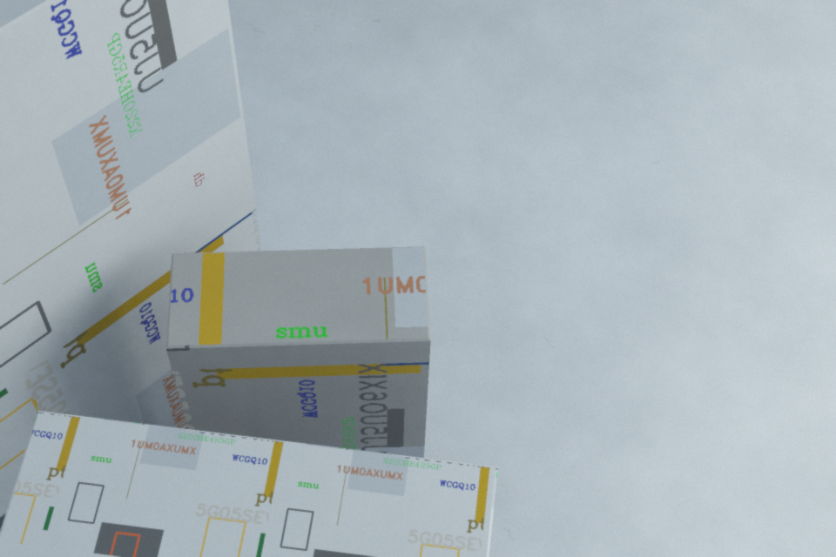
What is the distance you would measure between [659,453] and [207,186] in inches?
10.73

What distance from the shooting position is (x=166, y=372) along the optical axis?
0.608 m

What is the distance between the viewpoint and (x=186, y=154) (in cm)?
51.0

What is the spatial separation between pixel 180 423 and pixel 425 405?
0.160 meters

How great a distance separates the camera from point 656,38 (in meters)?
0.819

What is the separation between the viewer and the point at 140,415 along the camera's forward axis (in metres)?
0.616

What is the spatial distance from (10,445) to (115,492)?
0.403 feet

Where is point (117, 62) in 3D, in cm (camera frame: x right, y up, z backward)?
(-9.9, 7.1, -44.8)

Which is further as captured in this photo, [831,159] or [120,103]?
[831,159]

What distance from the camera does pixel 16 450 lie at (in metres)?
0.559

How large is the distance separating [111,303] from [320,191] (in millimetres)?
231

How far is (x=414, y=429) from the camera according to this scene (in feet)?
1.836

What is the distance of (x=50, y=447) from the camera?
1.500ft

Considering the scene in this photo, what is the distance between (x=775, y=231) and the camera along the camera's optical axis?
744 mm

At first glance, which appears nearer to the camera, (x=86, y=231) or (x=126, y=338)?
(x=86, y=231)

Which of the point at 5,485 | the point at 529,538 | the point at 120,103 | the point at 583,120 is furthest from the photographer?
the point at 583,120

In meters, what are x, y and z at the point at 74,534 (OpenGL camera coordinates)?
(-0.112, -0.083, -0.441)

